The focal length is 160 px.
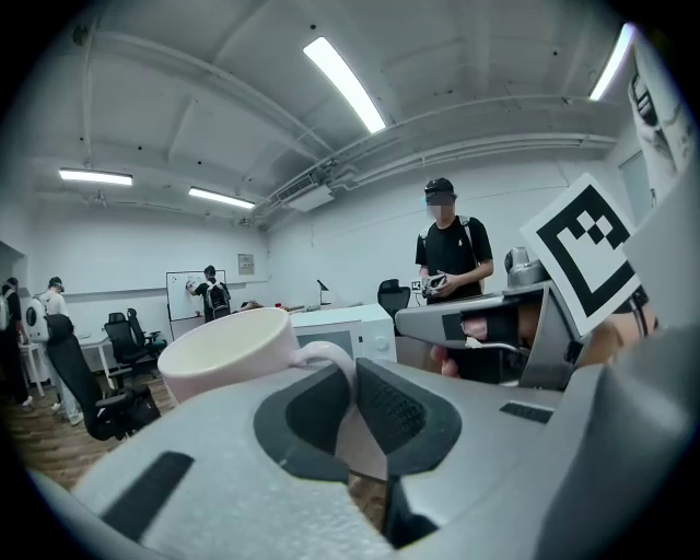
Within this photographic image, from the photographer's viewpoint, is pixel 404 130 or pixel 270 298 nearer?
pixel 404 130

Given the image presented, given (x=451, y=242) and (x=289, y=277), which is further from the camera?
(x=289, y=277)

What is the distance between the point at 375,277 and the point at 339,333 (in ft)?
8.414

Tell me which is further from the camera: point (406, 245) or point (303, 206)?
point (303, 206)

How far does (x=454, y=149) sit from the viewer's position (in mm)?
1805

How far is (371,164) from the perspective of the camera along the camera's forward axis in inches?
104.95

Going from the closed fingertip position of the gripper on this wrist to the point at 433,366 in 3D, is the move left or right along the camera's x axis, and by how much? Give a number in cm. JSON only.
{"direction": "right", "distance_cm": 32.5}

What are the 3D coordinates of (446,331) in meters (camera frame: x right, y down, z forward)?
(0.076, 0.043, 0.117)

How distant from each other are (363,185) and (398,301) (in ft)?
8.102

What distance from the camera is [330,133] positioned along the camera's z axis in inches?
86.52

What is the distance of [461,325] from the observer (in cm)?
10.9

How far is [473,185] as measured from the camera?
2128 mm

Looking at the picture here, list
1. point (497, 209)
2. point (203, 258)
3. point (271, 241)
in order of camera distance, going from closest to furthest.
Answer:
point (497, 209) → point (203, 258) → point (271, 241)

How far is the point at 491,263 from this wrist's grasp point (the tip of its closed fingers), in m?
1.056

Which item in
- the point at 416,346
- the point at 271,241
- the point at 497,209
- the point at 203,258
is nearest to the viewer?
the point at 416,346

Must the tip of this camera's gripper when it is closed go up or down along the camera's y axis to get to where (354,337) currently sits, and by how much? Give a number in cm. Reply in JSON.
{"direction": "down", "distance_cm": 14.8}

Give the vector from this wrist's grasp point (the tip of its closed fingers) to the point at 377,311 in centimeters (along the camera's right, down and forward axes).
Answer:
(9.9, 7.7, 52.5)

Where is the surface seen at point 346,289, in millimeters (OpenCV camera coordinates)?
(-91, 233, 3354)

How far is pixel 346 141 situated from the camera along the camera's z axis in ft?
7.948

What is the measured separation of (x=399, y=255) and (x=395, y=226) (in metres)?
0.522

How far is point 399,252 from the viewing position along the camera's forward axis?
282.0 centimetres

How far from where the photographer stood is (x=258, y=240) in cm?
438.2

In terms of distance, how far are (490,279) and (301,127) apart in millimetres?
3647

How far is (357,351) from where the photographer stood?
537 mm

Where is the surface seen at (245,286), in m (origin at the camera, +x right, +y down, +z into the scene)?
(-2.772, 0.215, 3.937)

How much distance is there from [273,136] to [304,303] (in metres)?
3.401

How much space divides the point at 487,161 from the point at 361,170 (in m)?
2.235
